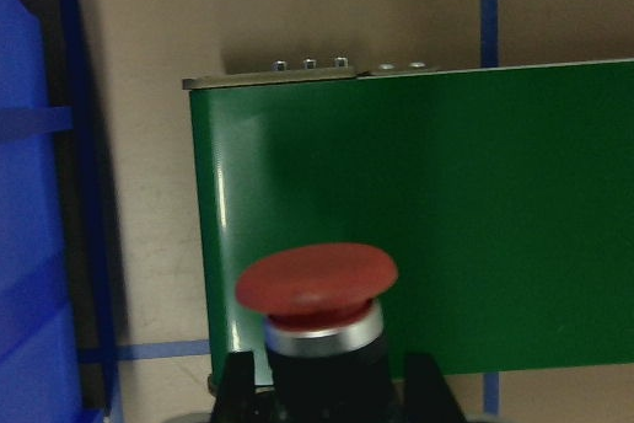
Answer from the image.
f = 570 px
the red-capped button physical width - 41 mm
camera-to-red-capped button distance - 145 mm
